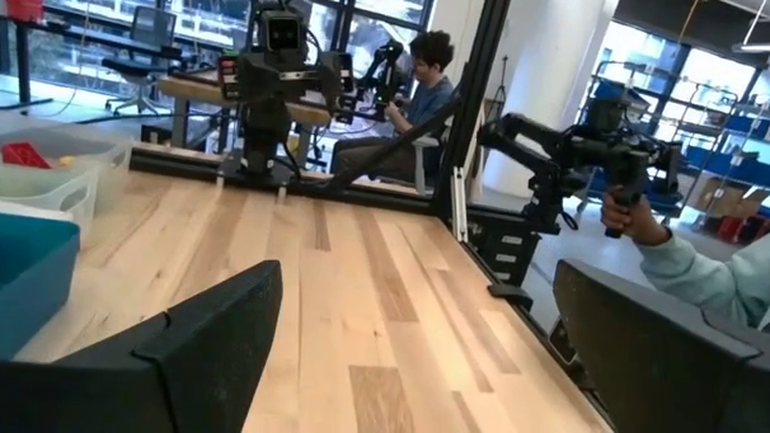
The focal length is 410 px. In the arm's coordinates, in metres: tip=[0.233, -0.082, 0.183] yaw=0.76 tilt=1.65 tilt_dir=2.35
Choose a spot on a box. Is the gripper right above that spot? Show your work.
Box: at (31, 246)
Spot straight below the gripper: below the picture
Offset right in the picture ≈ -0.293 m
Offset up in the picture ≈ 0.227 m
Picture right, in the arm's axes = (cos(yaw), sin(yaw)) = (cos(0.76), sin(0.76)) = (0.725, 0.689)
Picture up, in the arm's axes = (-sin(yaw), cos(yaw)) = (-0.689, 0.725)
Move = offset right × picture right + offset up × picture up = -0.293 × (0.725, 0.689) + 0.227 × (-0.689, 0.725) = (-0.369, -0.037) m
Target = tip + move = (0.233, -0.082) + (-0.369, -0.037) = (-0.136, -0.119) m
Distance to move = √((-0.369)² + (-0.037)²) = 0.371 m
Lined up (within 0.02 m)? 0.371 ≥ 0.02, so no
